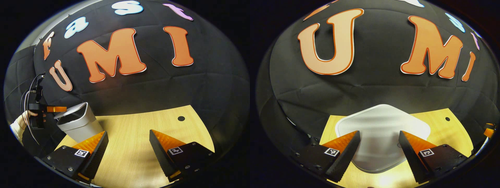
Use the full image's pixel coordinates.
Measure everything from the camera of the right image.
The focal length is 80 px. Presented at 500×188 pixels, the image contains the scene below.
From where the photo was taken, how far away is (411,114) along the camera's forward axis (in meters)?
0.636

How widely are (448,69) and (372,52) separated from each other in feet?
1.385

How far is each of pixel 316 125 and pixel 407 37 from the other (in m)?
0.988

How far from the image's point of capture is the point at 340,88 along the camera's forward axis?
1.358 feet

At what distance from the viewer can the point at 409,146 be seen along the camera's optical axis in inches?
3.45

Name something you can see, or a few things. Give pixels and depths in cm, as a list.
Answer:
- light wooden desktop (441, 125): 50.7 cm

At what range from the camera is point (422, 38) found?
22.9 cm

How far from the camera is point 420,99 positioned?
49.5 centimetres

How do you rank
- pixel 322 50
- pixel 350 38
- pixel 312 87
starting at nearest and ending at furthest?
pixel 350 38
pixel 322 50
pixel 312 87

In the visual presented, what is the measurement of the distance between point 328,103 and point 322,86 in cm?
15.8

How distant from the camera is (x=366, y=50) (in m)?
0.278

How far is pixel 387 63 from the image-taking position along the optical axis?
1.045 ft

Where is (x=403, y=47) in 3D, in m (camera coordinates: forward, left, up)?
(0.267, -0.110, 0.212)

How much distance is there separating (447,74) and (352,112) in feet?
2.247

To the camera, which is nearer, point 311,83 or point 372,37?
point 372,37

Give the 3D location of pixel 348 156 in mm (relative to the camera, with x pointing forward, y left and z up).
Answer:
(74, 36, -88)

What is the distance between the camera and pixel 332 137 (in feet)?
1.582

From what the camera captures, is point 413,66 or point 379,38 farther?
point 413,66
